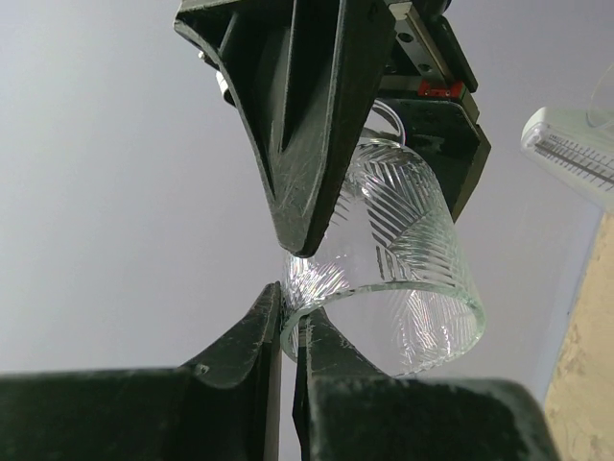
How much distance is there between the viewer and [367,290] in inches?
4.19

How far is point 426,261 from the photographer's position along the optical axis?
4.44 inches

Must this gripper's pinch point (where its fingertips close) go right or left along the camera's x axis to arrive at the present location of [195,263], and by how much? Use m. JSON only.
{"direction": "left", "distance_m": 0.184}

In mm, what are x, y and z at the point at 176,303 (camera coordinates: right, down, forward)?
(-224, 113, 609)

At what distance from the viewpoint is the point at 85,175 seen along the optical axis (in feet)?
2.000

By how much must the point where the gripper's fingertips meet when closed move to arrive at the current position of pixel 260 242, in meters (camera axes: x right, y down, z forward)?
(-0.077, -0.010, 0.460)

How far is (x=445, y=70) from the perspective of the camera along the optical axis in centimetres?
15.7

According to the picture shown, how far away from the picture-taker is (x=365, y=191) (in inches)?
4.97

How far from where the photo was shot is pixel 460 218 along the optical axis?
0.604 metres

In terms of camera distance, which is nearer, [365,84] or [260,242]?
[365,84]

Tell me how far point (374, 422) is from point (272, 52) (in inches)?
5.31

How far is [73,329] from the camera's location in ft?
2.013

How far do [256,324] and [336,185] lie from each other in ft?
0.152

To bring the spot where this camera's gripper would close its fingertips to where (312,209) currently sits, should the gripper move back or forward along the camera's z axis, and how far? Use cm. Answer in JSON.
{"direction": "back", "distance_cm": 3.6}

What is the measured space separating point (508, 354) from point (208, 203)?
53.1 cm

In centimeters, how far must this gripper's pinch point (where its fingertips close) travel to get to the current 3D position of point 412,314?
4.9

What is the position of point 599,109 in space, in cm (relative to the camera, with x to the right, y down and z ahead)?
(21.7, -9.4, 28.0)

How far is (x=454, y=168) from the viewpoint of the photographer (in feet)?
0.627

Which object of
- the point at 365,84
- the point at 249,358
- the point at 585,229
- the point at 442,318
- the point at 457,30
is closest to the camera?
the point at 249,358

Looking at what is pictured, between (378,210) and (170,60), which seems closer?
(378,210)

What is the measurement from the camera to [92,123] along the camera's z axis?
60.8cm

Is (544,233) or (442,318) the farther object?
(544,233)

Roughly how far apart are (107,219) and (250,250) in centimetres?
24.4

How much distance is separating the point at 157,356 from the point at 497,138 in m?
0.663

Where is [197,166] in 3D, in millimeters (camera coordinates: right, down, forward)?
(-191, -110, 614)

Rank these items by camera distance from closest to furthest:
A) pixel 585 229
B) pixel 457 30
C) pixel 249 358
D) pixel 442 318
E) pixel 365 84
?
pixel 249 358 < pixel 365 84 < pixel 442 318 < pixel 585 229 < pixel 457 30

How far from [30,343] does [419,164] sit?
2.391 feet
